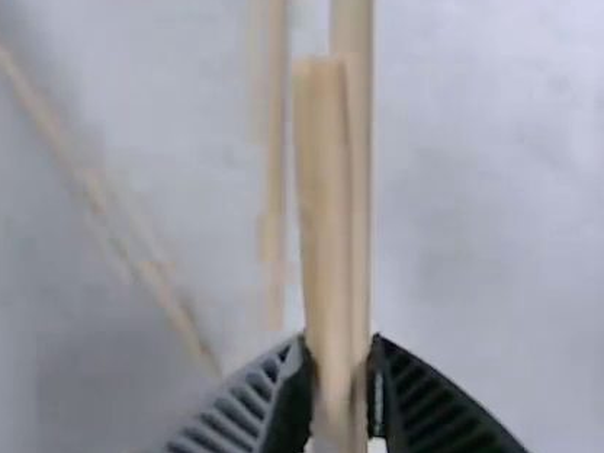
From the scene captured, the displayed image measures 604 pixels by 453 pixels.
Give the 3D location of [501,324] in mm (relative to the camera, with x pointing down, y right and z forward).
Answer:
(32, 64, 210)

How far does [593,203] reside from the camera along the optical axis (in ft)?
0.617

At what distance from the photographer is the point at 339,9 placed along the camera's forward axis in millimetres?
164

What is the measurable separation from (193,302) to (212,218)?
3.1cm

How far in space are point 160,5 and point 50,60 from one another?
0.106 ft

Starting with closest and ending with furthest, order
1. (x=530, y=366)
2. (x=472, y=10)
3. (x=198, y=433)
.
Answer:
(x=198, y=433) → (x=472, y=10) → (x=530, y=366)

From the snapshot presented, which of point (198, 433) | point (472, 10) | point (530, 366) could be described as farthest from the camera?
point (530, 366)

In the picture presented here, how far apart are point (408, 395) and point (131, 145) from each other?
10.7cm

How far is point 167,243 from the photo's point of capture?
19.8 centimetres

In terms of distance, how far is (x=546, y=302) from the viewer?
205 mm

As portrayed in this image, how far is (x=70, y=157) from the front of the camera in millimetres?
185

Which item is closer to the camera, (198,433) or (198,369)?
(198,433)

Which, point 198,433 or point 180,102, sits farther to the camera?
point 180,102

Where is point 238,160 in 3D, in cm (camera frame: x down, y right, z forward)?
(-1.8, -1.7, 18.4)

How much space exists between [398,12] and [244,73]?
4.2 centimetres

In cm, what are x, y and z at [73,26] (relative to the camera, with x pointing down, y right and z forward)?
(-4.9, -5.6, 16.7)

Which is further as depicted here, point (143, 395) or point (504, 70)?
point (143, 395)

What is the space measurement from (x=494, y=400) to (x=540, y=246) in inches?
2.43

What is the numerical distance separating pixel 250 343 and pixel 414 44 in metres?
0.107

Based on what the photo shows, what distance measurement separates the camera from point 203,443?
10.3cm

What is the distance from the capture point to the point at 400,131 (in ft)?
0.586

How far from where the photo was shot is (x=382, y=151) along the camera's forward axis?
182 mm

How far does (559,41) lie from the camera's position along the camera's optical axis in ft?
0.542
